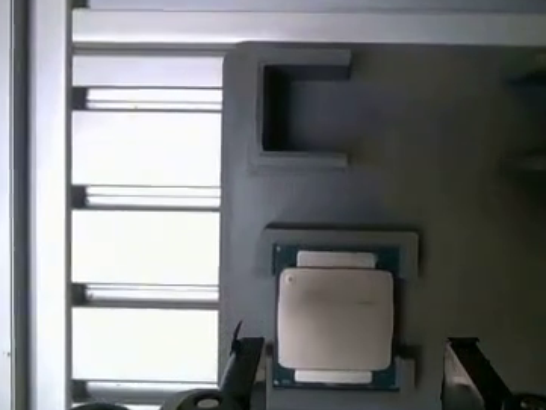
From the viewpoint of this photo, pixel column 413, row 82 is 225 millimeters away.
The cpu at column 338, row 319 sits 219 millimeters from the camera.
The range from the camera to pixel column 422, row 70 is 225 millimeters.
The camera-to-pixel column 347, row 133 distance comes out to 228 millimeters.
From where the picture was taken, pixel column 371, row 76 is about 227 millimeters away.
